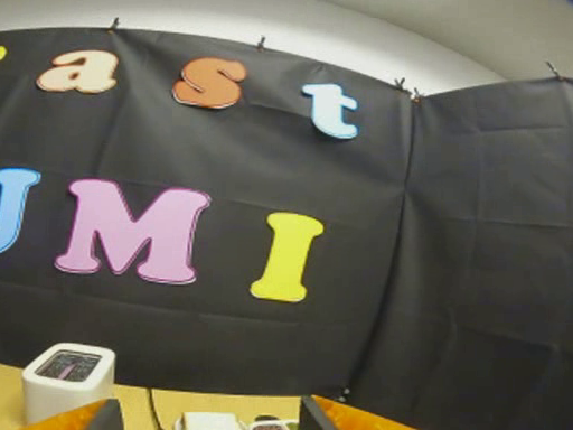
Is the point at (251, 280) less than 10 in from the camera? No
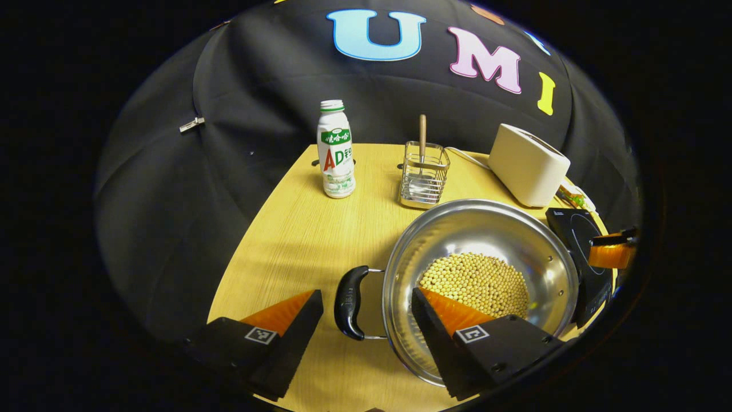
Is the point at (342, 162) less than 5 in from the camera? No
